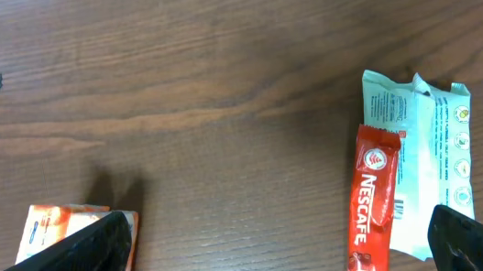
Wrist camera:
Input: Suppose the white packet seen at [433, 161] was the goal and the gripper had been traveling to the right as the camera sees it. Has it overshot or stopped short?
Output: stopped short
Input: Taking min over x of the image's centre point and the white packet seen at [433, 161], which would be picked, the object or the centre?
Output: the centre
